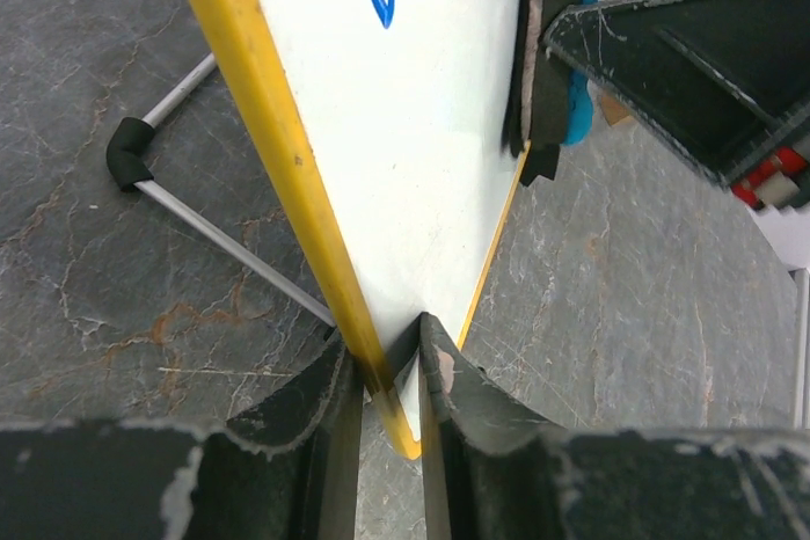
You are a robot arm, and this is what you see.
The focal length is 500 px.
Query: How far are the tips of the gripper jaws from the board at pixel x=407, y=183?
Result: 5.3 centimetres
